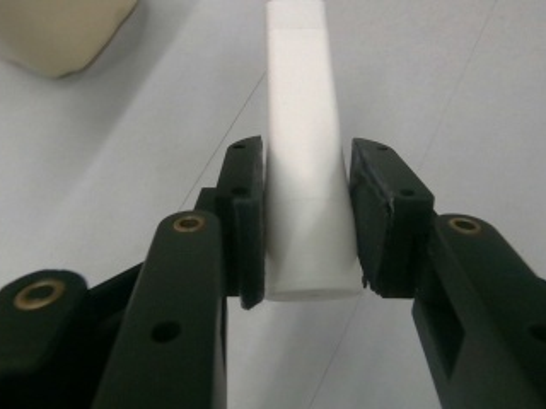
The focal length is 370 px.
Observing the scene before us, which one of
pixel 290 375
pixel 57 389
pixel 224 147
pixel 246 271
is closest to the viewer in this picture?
pixel 57 389

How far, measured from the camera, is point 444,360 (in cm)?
6.9

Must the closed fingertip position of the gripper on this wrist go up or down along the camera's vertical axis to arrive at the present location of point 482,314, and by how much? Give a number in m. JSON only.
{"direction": "down", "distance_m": 0.022}

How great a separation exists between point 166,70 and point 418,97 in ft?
0.435

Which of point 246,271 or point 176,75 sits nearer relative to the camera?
point 246,271

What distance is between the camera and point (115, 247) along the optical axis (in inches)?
6.83

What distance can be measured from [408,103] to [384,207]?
4.96 inches

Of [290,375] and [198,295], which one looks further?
[290,375]

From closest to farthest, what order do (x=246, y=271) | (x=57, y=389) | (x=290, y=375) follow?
(x=57, y=389) < (x=246, y=271) < (x=290, y=375)

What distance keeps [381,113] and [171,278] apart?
15.3 centimetres

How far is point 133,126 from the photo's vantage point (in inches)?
7.48

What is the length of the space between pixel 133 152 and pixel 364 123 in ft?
0.380

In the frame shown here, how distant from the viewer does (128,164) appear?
0.185 m

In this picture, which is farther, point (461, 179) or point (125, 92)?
point (125, 92)

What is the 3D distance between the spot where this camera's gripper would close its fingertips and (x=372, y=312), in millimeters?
82

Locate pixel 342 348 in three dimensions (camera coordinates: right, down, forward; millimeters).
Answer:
(29, 61, 156)

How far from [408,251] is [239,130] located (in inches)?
4.91

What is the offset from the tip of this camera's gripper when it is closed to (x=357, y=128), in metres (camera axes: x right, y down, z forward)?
(0.035, -0.033, 0.076)

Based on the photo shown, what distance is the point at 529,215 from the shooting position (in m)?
0.168

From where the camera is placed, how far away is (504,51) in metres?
0.192

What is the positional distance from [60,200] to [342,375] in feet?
0.504

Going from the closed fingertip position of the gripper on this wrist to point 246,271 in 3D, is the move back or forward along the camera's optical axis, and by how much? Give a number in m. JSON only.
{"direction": "back", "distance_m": 0.023}

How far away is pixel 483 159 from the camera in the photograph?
177mm

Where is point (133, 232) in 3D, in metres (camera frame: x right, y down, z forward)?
(-0.065, 0.013, 0.175)

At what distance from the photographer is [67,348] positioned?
0.056 m

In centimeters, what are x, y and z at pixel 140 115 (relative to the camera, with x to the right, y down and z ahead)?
(-6.8, -4.6, 19.1)

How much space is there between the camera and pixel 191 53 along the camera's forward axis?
20.0cm
